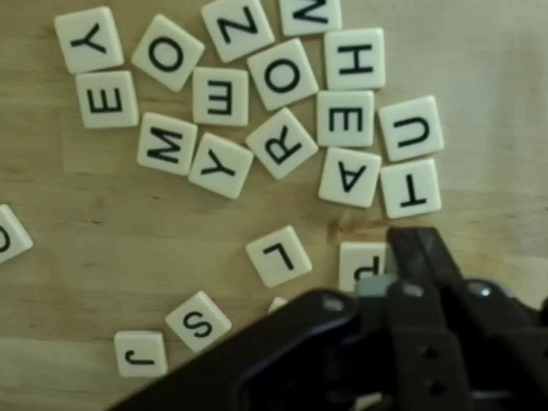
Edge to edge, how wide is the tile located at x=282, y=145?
1.9 centimeters.
